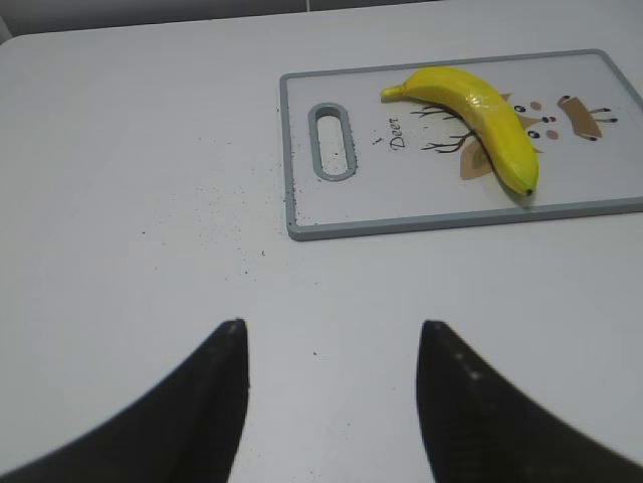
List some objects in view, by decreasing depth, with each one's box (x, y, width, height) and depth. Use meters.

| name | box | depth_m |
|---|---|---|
| gray cutting board | [280, 50, 363, 190] | 0.437 |
| yellow banana | [381, 66, 158, 129] | 0.403 |

